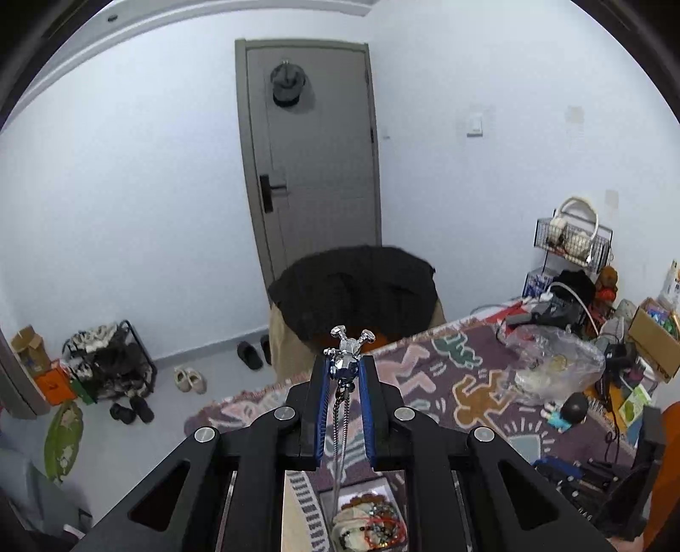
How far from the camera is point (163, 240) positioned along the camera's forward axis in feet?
4.22

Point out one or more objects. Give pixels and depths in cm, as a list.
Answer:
- faceted silver bear pendant (347, 355): 12.1 cm
- jewelry box (366, 518): 26.8 cm

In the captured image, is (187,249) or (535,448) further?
(187,249)

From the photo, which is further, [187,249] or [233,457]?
[187,249]

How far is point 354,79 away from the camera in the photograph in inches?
50.99

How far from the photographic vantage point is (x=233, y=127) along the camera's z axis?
1.19 m

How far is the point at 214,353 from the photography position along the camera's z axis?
174.3cm

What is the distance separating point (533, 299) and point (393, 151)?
1.22m

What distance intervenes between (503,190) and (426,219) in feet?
1.82

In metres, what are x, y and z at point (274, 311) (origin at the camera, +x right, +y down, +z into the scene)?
(-0.192, 0.046, 0.724)

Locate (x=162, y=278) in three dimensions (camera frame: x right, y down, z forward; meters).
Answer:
(-1.133, -0.107, 1.368)

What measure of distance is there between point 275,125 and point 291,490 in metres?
1.65

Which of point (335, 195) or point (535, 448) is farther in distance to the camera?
point (335, 195)

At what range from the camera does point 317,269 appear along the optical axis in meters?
0.73

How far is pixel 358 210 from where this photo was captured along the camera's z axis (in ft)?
5.78

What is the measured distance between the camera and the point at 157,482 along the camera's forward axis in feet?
0.14

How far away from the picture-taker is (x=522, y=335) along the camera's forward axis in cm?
49.9

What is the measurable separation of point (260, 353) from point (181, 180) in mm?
1249
